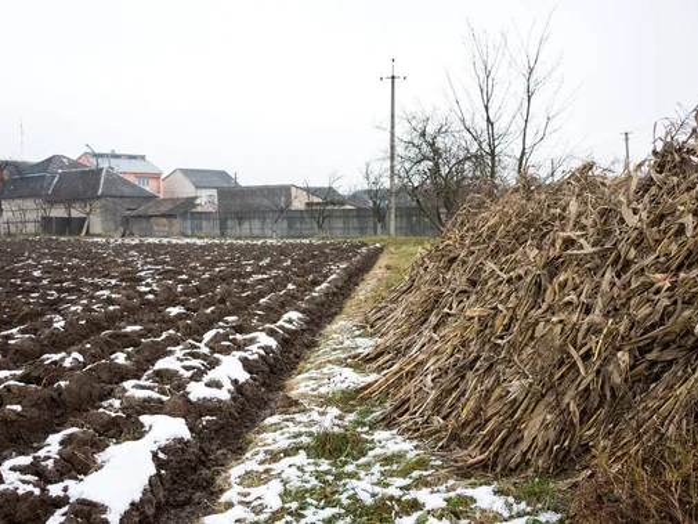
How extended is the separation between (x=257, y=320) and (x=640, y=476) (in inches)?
245

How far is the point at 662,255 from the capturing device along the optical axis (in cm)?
387

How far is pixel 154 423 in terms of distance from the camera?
446cm

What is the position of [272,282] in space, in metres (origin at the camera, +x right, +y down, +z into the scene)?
(-1.64, 0.45, 11.98)

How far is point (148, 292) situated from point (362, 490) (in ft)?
25.0

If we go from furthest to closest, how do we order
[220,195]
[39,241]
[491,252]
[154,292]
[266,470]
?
[220,195] > [39,241] > [154,292] > [491,252] > [266,470]

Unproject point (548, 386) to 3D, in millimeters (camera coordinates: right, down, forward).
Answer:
(1319, 825, 3736)

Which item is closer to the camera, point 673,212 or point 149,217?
point 673,212

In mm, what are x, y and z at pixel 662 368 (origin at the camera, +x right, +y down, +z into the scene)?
(1880, 638, 3392)

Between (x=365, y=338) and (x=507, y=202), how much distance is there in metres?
2.60

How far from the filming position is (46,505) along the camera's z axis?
10.7 ft

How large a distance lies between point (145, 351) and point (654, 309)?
16.5 ft

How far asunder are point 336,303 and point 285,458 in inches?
278

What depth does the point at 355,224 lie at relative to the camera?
123 ft

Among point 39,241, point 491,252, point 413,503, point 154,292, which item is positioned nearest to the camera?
point 413,503

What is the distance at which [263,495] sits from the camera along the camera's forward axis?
12.0ft

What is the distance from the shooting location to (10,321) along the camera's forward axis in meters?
7.73

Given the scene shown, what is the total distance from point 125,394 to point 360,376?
7.64 feet

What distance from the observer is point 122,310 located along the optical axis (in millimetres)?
8398

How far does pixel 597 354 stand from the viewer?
11.7 ft

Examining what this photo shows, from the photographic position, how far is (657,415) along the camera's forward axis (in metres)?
3.13

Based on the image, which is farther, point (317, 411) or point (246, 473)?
point (317, 411)

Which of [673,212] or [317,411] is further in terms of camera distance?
[317,411]
